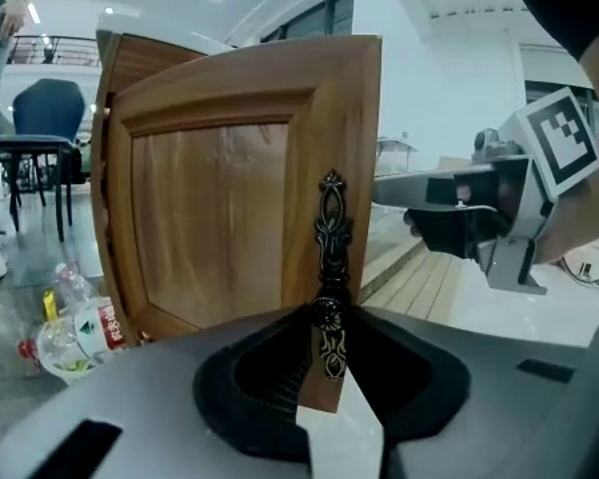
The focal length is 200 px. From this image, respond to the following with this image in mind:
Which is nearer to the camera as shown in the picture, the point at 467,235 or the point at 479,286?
the point at 467,235

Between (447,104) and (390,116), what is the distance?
2.483 feet

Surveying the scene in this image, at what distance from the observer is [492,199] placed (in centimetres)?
10.9

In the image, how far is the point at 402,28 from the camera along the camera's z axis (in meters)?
1.619

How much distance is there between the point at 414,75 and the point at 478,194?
2.920m

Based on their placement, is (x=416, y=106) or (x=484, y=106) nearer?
(x=484, y=106)

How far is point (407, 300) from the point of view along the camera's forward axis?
821mm

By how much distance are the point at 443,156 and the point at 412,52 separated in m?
1.499

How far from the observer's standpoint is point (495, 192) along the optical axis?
0.346ft

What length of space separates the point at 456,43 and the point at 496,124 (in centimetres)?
116.1

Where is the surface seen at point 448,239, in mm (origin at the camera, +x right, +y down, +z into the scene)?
(146, 4, 169)

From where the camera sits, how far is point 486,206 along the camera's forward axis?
114mm

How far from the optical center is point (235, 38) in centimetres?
422.4

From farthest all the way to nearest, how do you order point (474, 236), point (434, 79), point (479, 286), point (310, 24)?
point (310, 24), point (434, 79), point (479, 286), point (474, 236)

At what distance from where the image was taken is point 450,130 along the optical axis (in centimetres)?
170.3

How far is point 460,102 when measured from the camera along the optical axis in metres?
1.511

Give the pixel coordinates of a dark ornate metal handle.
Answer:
[334,235]

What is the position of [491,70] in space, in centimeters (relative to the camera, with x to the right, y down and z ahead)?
(208.8, -180.5, 112.3)
